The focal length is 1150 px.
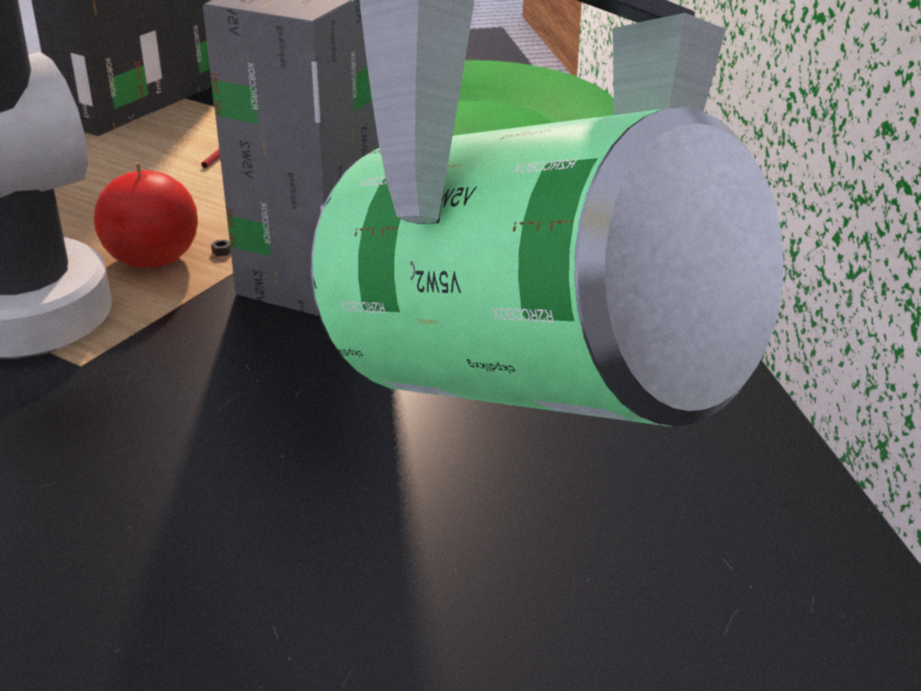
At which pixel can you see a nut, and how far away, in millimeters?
(221, 247), 830 millimeters

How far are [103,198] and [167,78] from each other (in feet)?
1.037

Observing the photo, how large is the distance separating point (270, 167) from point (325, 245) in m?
0.419

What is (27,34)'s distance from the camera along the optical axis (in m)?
3.154

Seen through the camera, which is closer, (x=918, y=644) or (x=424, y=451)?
(x=918, y=644)

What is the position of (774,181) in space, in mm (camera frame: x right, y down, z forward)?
(242, -126, 887)

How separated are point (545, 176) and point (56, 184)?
1.704 feet

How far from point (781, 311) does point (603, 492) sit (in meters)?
0.347

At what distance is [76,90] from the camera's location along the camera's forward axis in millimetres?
1000

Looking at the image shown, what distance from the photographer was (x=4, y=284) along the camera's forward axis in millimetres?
712

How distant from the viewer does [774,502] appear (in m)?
0.612

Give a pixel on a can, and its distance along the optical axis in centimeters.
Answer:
(562, 269), 24.8 centimeters

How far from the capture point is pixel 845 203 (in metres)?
0.789

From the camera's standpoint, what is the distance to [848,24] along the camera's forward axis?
761 millimetres

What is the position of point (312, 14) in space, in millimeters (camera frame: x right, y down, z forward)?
(-85, -190, 664)

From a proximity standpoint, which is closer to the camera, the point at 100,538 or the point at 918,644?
the point at 918,644

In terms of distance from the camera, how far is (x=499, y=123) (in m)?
1.038

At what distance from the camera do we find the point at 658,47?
1.078 ft
